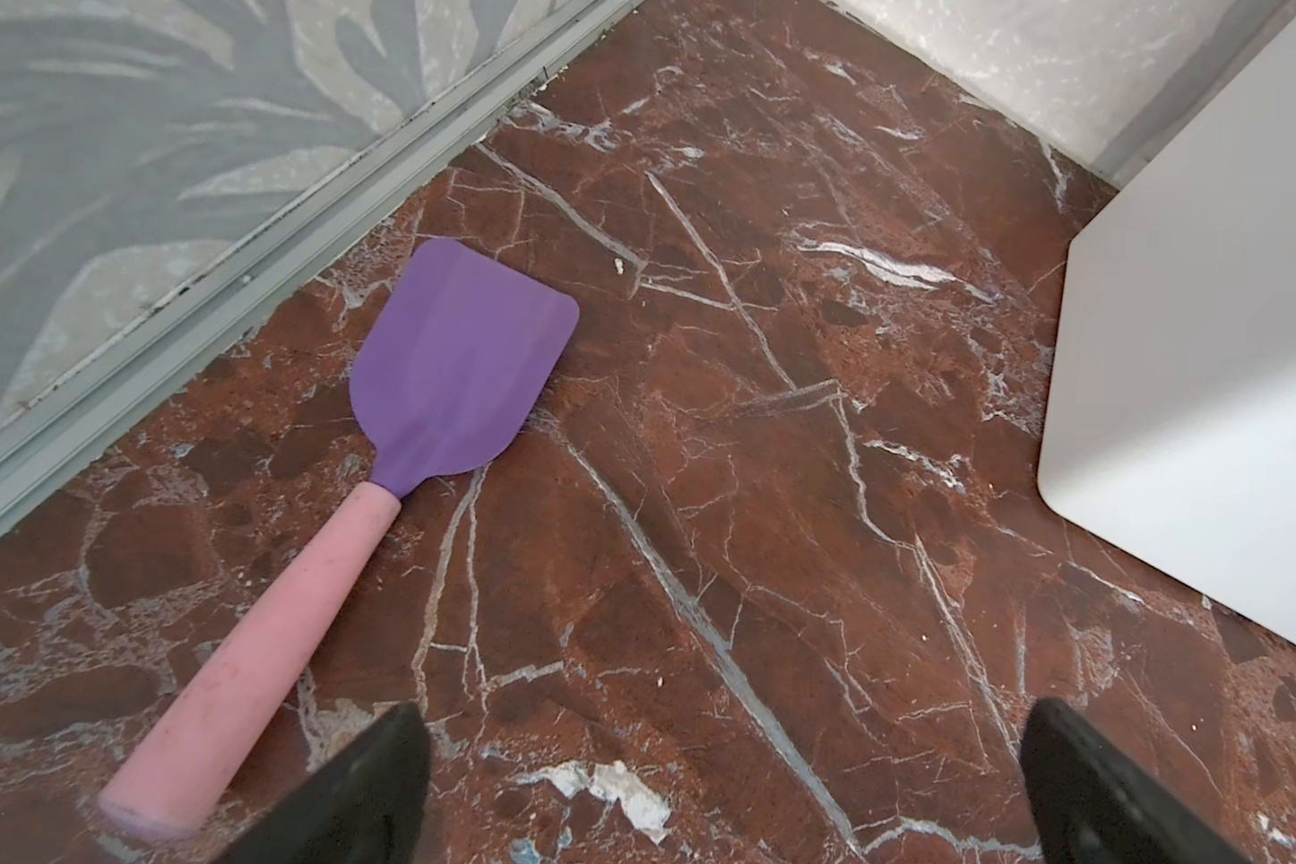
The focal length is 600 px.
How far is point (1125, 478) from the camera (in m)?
0.264
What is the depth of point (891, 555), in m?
0.278
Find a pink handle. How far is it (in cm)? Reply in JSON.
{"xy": [166, 788], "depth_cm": 16.2}
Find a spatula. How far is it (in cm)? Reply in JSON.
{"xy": [470, 332], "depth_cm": 25.0}
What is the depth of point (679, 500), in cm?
26.3
